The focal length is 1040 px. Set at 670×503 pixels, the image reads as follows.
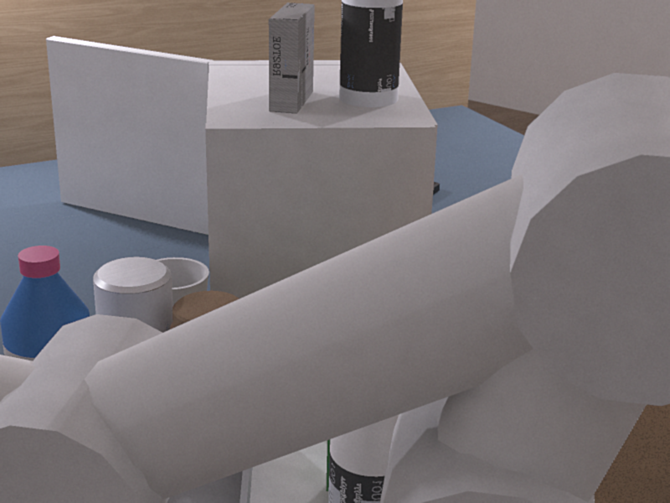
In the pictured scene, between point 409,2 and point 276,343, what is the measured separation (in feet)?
4.13

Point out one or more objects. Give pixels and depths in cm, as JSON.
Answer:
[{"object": "box", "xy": [291, 57], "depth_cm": 98.3}]

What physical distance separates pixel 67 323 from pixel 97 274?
0.10 meters

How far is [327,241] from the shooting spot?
39.96 inches

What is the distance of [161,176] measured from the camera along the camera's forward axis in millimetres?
1259

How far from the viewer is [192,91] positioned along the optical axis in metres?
1.19

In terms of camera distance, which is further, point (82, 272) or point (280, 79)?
point (82, 272)

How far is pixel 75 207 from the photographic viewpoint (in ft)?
4.38

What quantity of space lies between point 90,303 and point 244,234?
0.21 m

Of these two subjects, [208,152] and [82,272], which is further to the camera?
[82,272]

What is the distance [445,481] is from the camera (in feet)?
1.56

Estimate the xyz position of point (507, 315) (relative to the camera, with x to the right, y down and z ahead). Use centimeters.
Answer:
(7.4, 2.7, 44.8)

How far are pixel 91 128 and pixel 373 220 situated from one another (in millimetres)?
446

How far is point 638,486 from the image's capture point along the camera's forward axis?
2.613 feet

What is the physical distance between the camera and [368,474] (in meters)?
0.70

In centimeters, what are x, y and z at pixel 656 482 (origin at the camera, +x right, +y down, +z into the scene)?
(24.4, 17.6, 79.4)

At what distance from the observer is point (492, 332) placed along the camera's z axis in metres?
0.45

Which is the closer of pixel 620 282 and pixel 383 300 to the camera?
pixel 620 282
